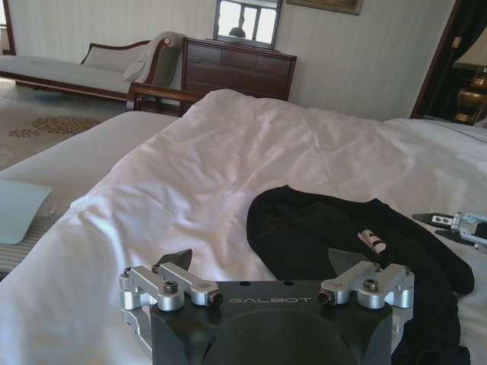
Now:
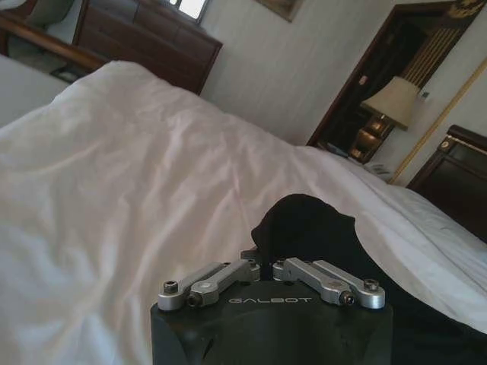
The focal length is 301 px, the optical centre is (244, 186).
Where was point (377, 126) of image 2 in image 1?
[481, 81]
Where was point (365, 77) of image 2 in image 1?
[458, 38]
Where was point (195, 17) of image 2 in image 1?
[270, 42]
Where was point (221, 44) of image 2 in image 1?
[295, 57]
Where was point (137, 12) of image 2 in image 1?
[222, 57]
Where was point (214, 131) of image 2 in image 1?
[297, 117]
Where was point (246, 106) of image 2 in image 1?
[333, 107]
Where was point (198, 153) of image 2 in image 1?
[284, 130]
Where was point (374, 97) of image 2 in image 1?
[467, 53]
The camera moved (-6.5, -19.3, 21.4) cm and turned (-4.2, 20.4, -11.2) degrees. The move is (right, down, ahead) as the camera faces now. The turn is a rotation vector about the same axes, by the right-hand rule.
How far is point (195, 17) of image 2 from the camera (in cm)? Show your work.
Match in image 1: (270, 42)
Lens distortion: small
With the camera's turn undone = (270, 42) rotated by (4.2, -20.4, 11.2) degrees = (192, 9)
Disparity in y = 9 - 17 = -8 px, too small to triangulate
Estimated depth: about 293.4 cm
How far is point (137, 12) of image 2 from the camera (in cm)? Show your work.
Match in image 1: (222, 57)
Lens distortion: small
With the camera's turn undone = (222, 57) rotated by (4.2, -20.4, 11.2) degrees = (136, 5)
Disparity in y = 5 - 12 = -7 px, too small to triangulate
Estimated depth: about 247.9 cm
